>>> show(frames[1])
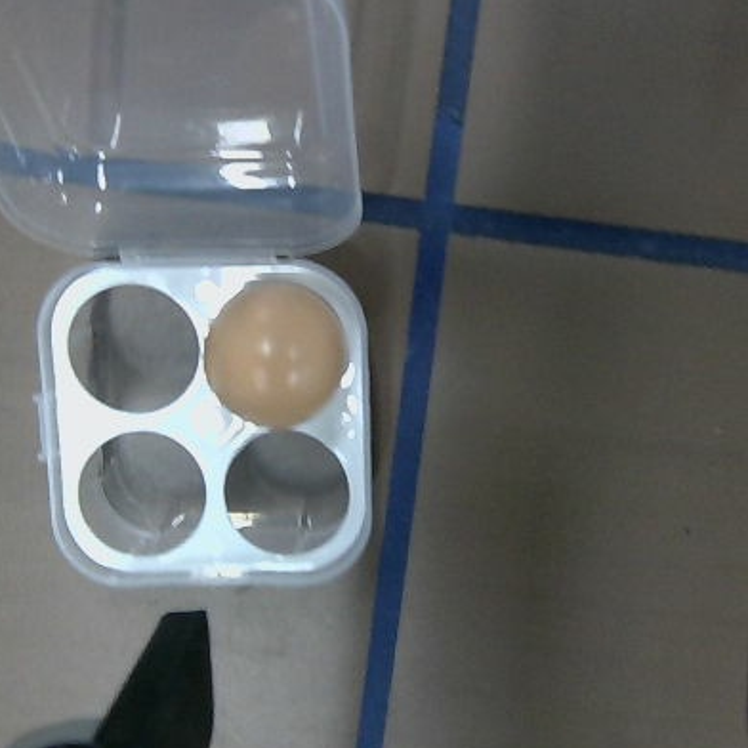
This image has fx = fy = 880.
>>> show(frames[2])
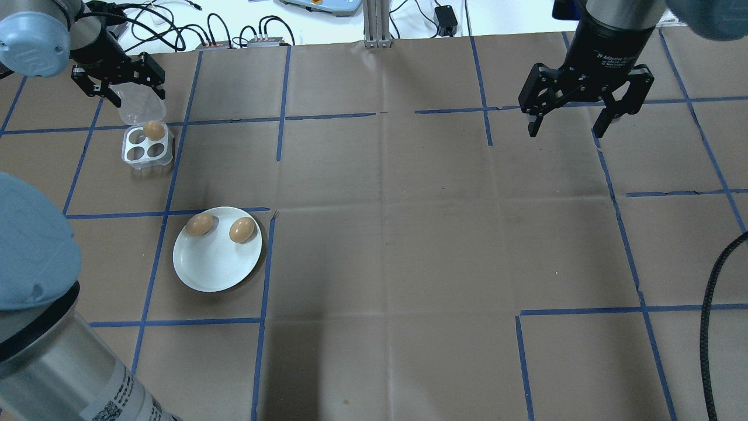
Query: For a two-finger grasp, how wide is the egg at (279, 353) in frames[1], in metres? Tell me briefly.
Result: The real-world width of the egg at (279, 353) in frames[1] is close to 0.040 m.
